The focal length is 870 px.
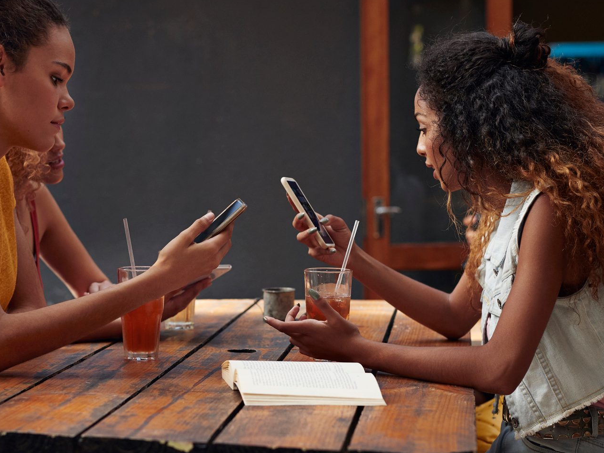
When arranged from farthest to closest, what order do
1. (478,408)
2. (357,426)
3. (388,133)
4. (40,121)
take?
(388,133) > (478,408) > (40,121) > (357,426)

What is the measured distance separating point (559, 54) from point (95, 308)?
6503 millimetres

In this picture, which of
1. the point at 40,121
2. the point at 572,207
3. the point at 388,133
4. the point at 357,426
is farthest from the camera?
the point at 388,133

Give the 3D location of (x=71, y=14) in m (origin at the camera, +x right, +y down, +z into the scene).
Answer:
(-1.16, -1.07, 4.32)

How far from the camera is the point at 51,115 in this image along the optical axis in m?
1.78

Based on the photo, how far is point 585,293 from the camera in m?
1.58

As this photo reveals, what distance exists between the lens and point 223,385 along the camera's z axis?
1507mm

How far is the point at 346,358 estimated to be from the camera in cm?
163

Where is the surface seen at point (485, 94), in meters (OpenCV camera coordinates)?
(0.35, -0.25, 1.70)

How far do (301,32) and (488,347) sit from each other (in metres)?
3.06

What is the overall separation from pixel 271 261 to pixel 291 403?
3037 mm

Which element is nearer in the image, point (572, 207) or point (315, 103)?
point (572, 207)

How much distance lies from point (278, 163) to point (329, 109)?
0.37 metres

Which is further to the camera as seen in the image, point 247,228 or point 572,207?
point 247,228

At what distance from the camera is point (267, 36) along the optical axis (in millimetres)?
4322

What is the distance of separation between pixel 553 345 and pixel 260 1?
309 centimetres

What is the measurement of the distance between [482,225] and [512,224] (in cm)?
19

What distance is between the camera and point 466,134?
1713mm

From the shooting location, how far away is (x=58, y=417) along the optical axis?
1255 mm

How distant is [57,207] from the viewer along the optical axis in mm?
2475

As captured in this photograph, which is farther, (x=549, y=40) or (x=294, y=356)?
(x=549, y=40)

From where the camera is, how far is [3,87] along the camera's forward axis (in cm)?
173

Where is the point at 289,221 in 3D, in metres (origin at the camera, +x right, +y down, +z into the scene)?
(-0.06, -0.03, 4.41)
